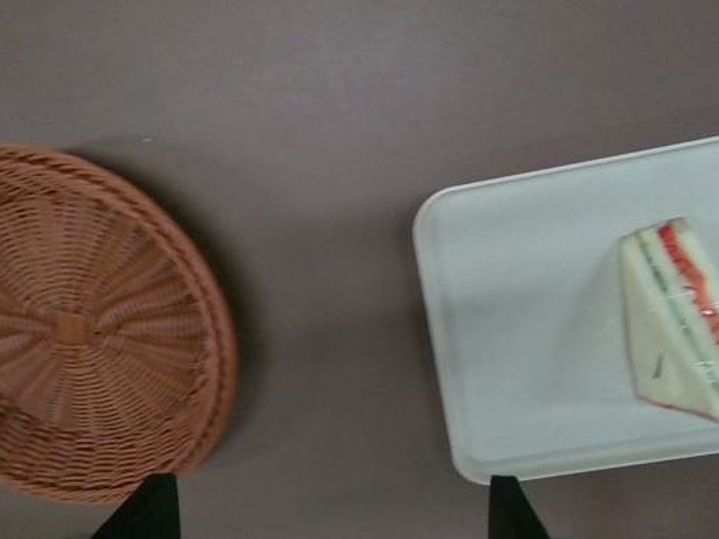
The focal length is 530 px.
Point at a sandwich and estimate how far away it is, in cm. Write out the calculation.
Pixel: (689, 336)
Edge pixels: (644, 229), (712, 419)
Size in pixels = sqrt((712 - 644)**2 + (419 - 229)**2) = 202 px
Physical size ~ 14.6 cm
Depth = focal length * physical size / size in pixels = 530 * 14.6 / 202 = 38.3 cm
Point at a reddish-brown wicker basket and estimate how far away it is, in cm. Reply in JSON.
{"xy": [66, 325], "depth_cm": 43.7}
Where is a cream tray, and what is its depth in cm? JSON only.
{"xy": [510, 306], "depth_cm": 42.8}
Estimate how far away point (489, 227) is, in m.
0.407
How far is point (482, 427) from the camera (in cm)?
46.5
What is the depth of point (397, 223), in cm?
41.1
